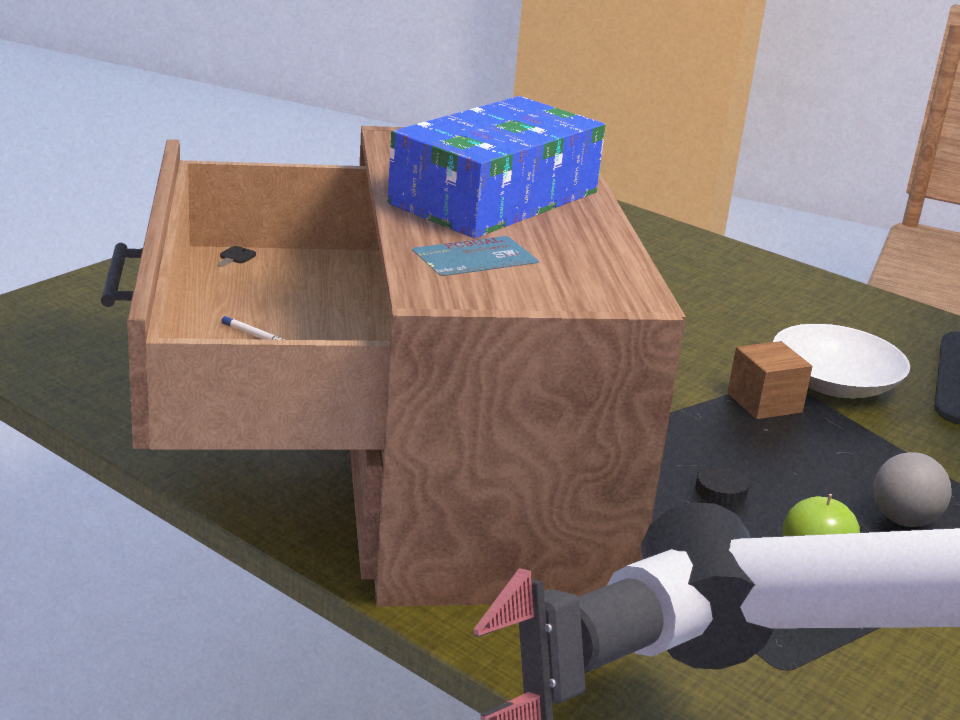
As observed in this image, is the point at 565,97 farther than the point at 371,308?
Yes

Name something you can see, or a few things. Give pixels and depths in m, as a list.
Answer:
- key (236,255): 1.292 m
- ball (912,489): 1.183 m

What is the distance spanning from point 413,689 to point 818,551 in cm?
115.8

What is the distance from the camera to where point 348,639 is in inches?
78.95

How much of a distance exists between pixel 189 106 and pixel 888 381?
312.5cm

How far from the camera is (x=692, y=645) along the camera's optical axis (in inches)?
35.23

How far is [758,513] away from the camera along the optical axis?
4.006 feet

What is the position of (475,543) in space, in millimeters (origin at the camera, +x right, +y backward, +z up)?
(-3, -1044, -142)

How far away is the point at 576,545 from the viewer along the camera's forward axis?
1058 mm

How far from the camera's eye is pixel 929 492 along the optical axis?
3.877 ft

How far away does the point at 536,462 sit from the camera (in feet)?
3.333

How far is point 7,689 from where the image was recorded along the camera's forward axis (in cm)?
185.5

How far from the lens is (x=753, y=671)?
1028 mm

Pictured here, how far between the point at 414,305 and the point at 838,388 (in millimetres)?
600

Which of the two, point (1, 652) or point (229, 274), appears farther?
point (1, 652)

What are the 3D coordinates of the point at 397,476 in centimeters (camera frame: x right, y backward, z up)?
(-6.1, -100.6, -8.7)

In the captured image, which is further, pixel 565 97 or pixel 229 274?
pixel 565 97

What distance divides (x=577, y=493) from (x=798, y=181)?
2.893 metres
